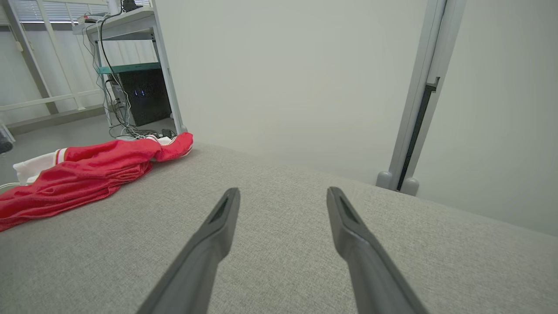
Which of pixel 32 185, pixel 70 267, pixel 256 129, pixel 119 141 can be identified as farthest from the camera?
pixel 256 129

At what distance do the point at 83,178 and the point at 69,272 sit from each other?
146mm

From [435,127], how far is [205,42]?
2.648ft

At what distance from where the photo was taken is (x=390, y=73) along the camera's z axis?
1.714ft

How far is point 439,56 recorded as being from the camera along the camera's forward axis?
0.456 metres

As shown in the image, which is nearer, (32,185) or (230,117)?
(32,185)

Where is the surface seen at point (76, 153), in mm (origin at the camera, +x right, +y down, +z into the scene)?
(-337, -8, 355)

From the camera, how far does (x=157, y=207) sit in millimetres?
283

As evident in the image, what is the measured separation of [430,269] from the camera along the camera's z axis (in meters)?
0.195

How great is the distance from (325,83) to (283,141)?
259 millimetres

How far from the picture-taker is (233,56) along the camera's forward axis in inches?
30.20

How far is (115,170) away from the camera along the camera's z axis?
1.040ft

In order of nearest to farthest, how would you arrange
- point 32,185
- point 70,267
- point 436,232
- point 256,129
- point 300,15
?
point 70,267
point 436,232
point 32,185
point 300,15
point 256,129

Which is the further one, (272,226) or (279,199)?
(279,199)

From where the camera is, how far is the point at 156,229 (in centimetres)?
24.5

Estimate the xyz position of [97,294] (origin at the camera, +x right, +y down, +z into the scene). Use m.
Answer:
(-0.154, 0.117, 0.180)

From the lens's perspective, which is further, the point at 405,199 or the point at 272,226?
the point at 405,199

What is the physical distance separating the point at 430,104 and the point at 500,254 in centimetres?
39.0

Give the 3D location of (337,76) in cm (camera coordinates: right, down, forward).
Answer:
(17.0, -22.8, 59.5)

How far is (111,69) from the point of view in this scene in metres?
1.195

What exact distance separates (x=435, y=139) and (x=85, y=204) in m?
0.709

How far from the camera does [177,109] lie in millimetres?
1066

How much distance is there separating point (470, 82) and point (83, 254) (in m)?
0.708
